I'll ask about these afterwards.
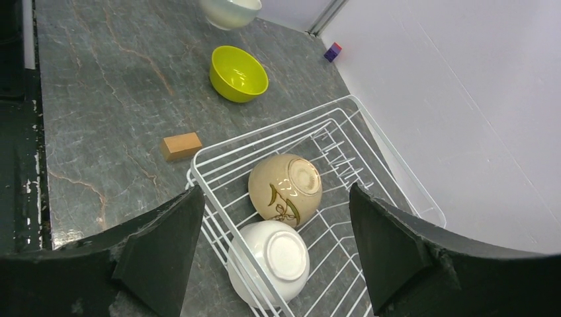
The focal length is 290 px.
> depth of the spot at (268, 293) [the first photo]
322 millimeters.
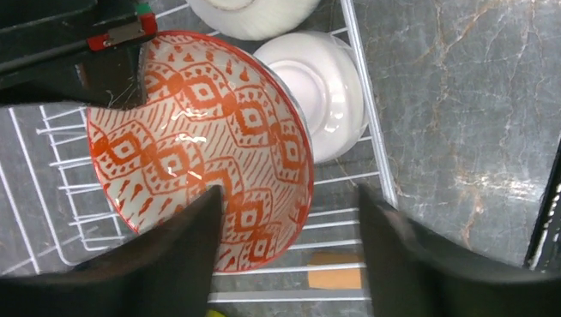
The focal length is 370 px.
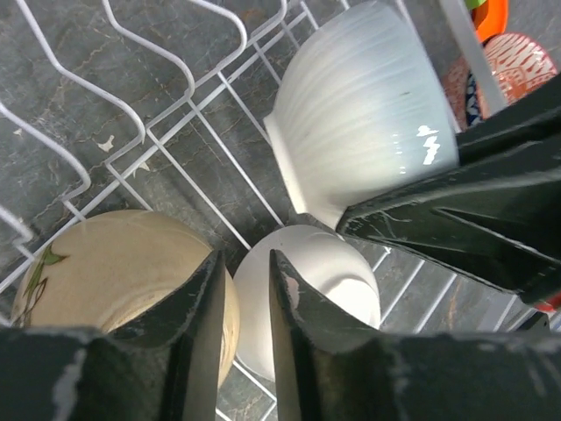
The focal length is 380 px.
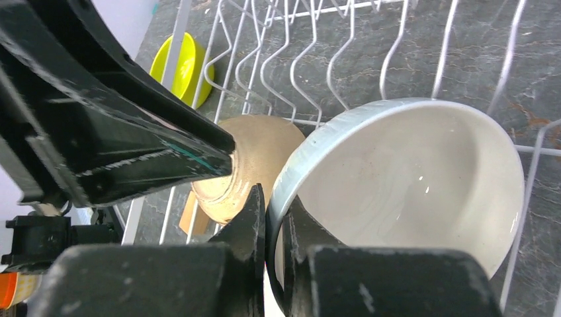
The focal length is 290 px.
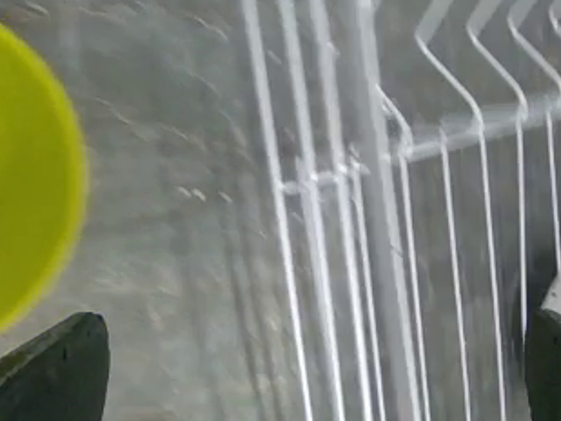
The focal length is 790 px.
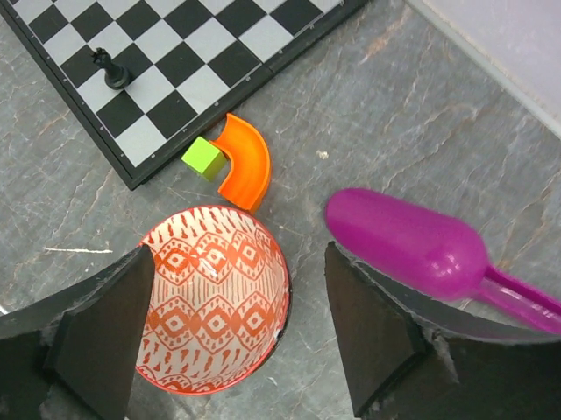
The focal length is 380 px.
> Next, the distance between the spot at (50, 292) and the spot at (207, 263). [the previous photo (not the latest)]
72 millimeters.
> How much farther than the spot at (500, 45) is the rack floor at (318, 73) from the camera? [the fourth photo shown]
93 millimeters.
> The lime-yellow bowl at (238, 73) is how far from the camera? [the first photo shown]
558 millimeters.
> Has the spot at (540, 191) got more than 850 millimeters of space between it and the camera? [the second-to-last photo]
No.
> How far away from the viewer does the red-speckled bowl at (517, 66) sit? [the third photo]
360 millimeters.
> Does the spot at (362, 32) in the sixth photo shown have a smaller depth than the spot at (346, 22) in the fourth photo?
No.
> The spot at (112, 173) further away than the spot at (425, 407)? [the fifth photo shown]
No.
